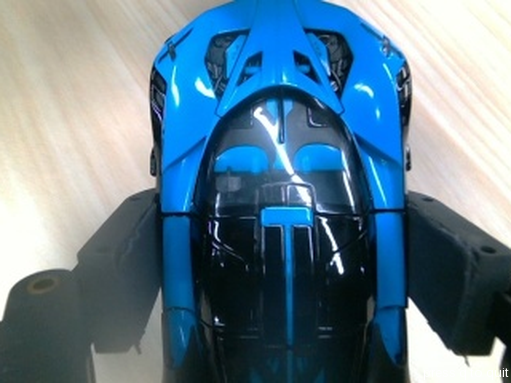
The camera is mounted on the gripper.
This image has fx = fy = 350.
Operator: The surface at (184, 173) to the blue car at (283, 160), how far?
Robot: 2.2 cm
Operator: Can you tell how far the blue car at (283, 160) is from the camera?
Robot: 7.7 cm
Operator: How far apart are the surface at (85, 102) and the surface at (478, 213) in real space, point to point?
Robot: 17.9 cm
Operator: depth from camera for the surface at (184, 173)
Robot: 7.8 cm
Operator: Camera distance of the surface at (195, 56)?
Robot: 8.1 cm
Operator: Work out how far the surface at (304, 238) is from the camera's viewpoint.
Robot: 7.1 cm
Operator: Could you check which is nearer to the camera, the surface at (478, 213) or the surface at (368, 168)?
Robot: the surface at (368, 168)
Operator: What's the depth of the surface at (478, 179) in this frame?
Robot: 14.7 cm
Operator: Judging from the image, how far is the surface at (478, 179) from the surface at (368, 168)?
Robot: 9.7 cm
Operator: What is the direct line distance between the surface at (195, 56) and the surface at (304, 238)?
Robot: 4.9 cm
